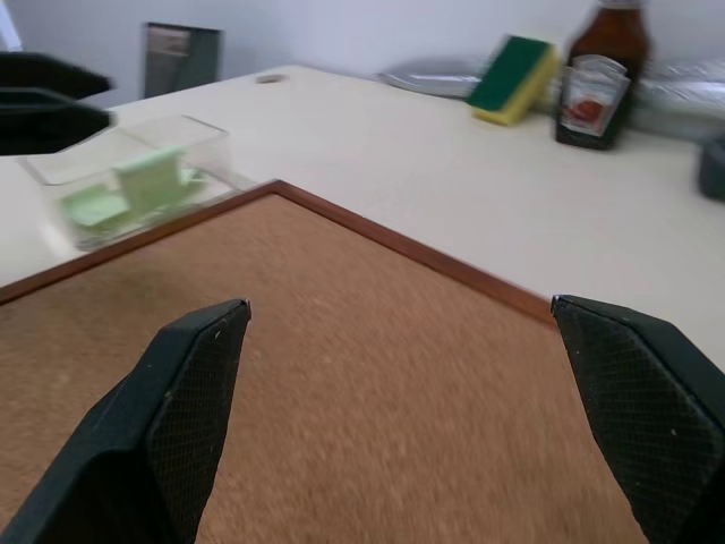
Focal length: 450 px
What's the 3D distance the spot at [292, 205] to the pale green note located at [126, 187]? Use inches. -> 5.3 inches
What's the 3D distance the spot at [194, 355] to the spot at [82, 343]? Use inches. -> 8.2 inches
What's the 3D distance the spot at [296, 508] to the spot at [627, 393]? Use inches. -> 5.1 inches
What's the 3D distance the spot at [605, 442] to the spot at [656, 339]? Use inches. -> 0.9 inches
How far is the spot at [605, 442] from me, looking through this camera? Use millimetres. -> 81 millimetres
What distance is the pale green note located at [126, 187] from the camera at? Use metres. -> 0.358 metres
